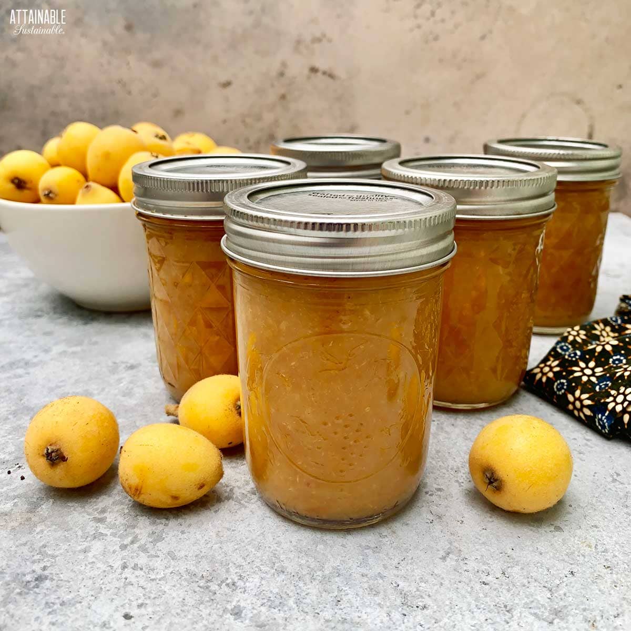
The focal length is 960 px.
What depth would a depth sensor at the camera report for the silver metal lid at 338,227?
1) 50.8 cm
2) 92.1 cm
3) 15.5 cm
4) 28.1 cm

4)

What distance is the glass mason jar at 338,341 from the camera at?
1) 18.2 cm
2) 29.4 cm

2)

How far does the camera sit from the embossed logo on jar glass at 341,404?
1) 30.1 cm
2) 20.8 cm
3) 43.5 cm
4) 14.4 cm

1)

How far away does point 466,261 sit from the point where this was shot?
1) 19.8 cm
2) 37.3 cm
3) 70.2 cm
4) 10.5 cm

2)

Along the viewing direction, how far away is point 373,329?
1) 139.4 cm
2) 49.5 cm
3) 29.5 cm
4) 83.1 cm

3)

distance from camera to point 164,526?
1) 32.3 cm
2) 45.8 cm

1)

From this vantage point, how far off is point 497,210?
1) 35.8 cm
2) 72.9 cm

1)

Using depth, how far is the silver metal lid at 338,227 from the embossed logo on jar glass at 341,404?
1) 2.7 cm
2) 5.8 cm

2)

